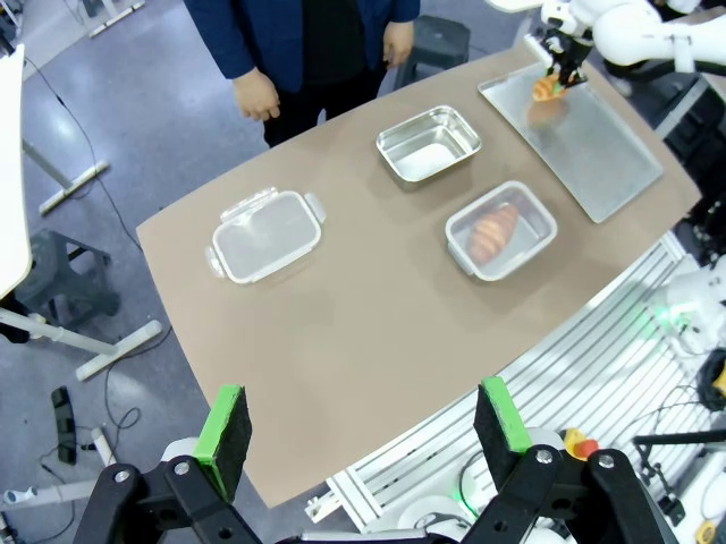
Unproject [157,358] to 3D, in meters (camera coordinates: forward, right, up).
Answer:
(1.534, -0.848, -0.333)

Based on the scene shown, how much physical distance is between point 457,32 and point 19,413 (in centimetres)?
273.5

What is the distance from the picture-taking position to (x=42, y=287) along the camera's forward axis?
1.166 meters

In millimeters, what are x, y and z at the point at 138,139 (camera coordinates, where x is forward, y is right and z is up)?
(1887, -1193, 737)

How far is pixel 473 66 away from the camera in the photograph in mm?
884

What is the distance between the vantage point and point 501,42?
6.886ft

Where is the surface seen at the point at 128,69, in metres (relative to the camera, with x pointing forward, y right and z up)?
(2.082, -1.487, 1.326)

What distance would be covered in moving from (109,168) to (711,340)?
2.563 m

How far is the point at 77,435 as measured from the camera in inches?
55.84

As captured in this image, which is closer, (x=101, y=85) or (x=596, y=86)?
(x=596, y=86)

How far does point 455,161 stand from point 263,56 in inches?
17.93

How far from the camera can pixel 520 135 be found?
81.7 centimetres

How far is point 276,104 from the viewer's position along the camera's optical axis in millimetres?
825

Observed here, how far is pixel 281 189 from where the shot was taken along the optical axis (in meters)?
0.772

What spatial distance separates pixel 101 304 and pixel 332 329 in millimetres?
1306

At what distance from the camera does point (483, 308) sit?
69.9 cm

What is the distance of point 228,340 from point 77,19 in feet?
11.474

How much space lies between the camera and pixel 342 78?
2.926ft

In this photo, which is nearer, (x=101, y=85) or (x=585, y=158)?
(x=585, y=158)

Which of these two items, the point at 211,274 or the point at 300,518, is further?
the point at 300,518

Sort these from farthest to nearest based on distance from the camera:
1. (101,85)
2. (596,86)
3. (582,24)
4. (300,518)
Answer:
(101,85) → (300,518) → (596,86) → (582,24)

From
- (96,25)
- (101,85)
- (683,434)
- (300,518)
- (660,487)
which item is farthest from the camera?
(96,25)

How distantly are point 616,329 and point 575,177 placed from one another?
36.0cm
